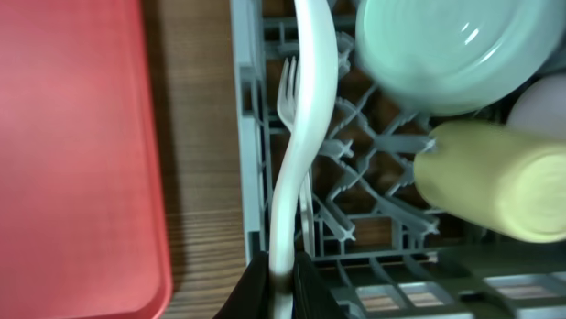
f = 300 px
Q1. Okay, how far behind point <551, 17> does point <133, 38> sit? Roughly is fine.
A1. 10 cm

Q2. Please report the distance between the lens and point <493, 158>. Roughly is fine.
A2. 17 cm

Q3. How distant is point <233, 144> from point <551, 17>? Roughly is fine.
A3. 23 cm

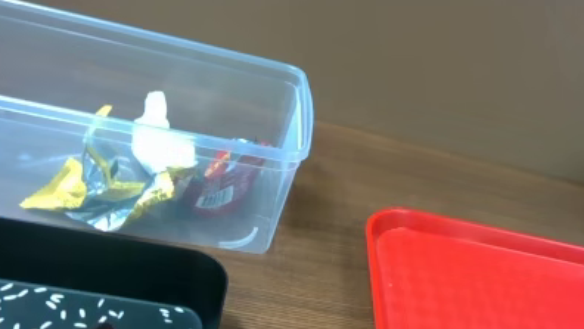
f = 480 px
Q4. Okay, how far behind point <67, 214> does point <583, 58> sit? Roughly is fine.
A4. 19 cm

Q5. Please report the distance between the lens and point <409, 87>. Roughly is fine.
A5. 58 cm

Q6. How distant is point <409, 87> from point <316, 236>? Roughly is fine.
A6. 27 cm

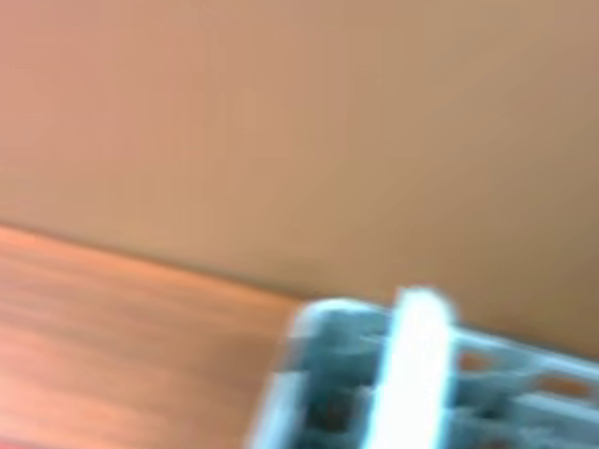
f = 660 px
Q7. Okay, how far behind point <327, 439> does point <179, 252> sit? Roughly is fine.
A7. 12 cm

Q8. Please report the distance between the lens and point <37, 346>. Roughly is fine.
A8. 53 cm

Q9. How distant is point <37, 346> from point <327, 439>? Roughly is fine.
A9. 23 cm

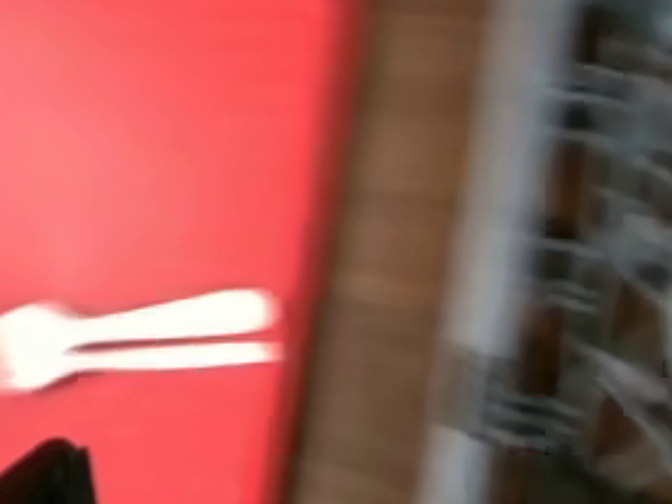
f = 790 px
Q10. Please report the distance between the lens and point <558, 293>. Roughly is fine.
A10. 37 cm

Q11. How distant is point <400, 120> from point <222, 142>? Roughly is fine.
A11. 10 cm

